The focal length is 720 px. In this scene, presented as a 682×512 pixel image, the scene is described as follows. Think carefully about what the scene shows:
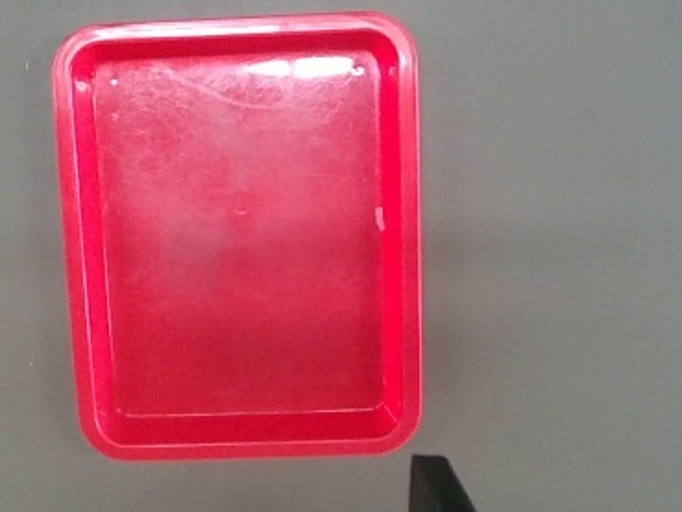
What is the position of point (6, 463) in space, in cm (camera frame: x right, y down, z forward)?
(-28.0, 17.4, 57.9)

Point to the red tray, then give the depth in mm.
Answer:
(241, 244), 560 mm

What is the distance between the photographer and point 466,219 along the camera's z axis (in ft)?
1.886

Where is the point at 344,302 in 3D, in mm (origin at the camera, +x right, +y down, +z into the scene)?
(1, 36, 576)

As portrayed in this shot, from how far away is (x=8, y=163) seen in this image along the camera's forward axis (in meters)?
0.533

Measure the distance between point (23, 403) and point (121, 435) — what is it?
0.298ft

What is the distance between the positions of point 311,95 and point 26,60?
22.2cm

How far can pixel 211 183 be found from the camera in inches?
21.61

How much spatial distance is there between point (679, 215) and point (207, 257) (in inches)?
14.58

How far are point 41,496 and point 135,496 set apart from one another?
0.263 feet

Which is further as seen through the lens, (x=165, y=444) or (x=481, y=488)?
(x=481, y=488)

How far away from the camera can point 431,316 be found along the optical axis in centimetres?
58.7

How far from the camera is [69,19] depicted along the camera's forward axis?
1.695ft

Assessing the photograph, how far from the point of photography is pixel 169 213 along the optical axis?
550mm

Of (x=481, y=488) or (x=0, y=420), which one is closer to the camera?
(x=0, y=420)

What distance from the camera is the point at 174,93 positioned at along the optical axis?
20.99 inches

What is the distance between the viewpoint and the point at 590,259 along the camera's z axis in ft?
1.937
